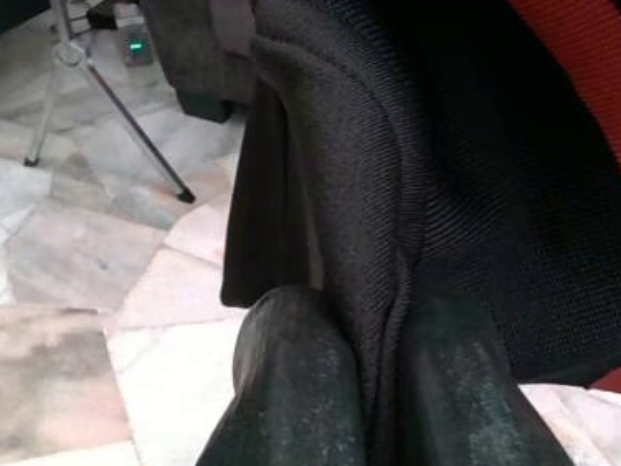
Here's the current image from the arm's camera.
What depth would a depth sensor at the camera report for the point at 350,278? 3.0 inches
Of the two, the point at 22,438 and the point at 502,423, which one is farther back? the point at 22,438
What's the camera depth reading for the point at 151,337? 43.3 inches
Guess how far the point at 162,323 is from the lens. 44.3 inches
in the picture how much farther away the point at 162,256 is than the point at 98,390 8.8 inches
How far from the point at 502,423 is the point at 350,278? 1.0 inches
